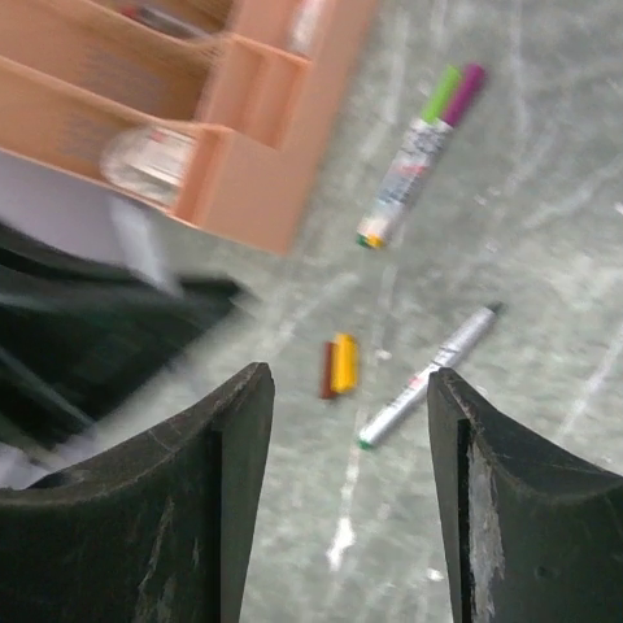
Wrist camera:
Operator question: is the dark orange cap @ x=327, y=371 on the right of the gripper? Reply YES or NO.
NO
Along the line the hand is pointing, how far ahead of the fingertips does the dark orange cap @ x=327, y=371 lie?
It's 150 mm.
